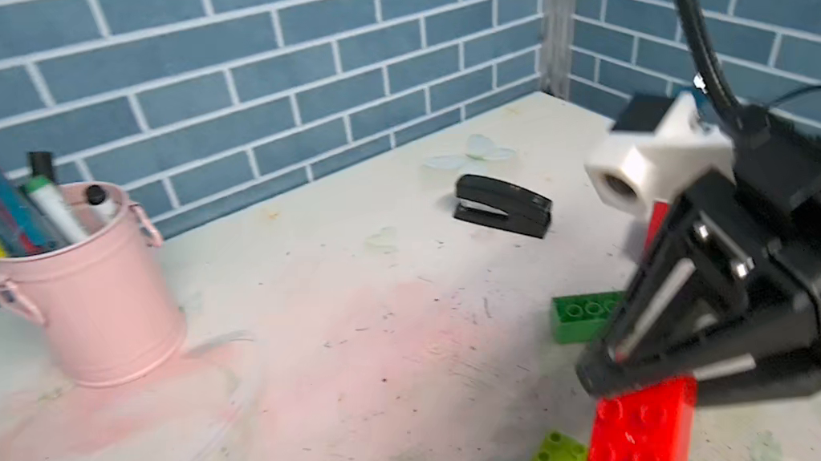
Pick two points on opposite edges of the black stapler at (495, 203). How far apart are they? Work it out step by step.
Physical span ~ 9.7 cm
Edge pixels: (455, 194), (551, 216)
Span in pixels = sqrt((551 - 455)**2 + (216 - 194)**2) = 98 px
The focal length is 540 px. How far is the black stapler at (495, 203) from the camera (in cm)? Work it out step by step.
Depth = focal length * physical span / span in pixels = 540 * 9.7 / 98 = 53.4 cm
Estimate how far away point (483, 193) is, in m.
0.532
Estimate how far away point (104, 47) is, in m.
0.482
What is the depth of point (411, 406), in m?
0.386
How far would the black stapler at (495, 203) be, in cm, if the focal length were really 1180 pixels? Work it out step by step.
Depth = focal length * physical span / span in pixels = 1180 * 9.7 / 98 = 116.8 cm
